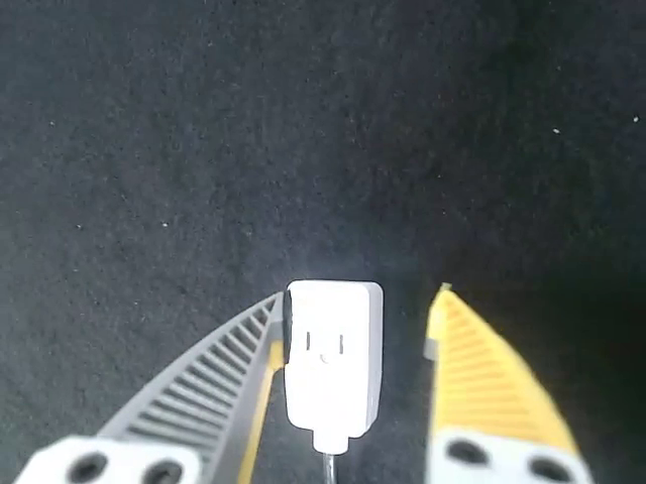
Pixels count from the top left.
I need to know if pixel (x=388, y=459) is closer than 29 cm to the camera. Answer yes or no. yes
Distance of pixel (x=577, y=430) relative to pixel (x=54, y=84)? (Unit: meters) ~0.272 m
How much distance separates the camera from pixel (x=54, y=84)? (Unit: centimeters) ~23.8 cm
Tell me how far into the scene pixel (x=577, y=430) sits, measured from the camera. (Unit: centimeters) ~14.0 cm
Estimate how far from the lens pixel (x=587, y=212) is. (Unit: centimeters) ~14.2 cm
